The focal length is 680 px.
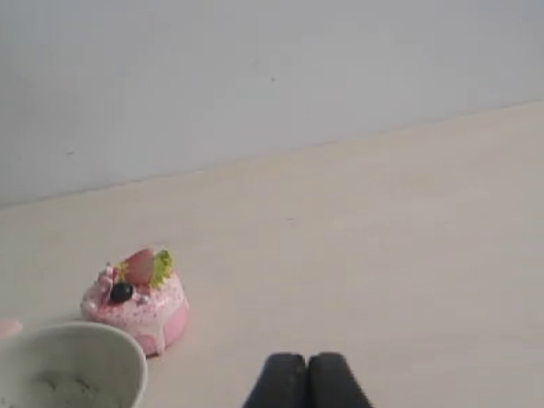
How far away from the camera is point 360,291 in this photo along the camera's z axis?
0.47 metres

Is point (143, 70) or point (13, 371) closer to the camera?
point (13, 371)

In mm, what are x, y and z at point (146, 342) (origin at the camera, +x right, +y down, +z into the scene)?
(-78, 87, 427)

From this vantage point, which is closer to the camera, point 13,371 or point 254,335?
point 13,371

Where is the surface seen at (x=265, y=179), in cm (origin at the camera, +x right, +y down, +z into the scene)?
(-0.6, -2.4, 65.0)

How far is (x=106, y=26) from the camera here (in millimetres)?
621

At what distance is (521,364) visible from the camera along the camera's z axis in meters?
0.38

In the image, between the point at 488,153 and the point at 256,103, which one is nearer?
the point at 488,153

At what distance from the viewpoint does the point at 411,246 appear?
0.51 metres

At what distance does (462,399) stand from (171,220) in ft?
1.05

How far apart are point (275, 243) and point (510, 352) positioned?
0.691 ft

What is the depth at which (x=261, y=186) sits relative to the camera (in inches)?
25.08

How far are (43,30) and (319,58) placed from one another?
252 mm

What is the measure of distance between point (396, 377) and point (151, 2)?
40.3 cm

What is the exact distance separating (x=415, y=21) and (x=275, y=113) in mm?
161

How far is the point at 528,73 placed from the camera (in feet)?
2.27

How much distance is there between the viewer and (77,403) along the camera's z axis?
391mm

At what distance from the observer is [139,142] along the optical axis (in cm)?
67.6

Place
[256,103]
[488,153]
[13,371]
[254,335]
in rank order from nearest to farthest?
[13,371] → [254,335] → [488,153] → [256,103]

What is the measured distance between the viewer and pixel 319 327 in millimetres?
438

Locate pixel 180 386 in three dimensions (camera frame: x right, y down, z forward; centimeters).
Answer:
(-5.5, 11.0, 41.0)

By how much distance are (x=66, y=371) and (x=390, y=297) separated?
0.21m

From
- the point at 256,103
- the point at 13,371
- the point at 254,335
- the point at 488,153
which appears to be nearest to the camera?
the point at 13,371
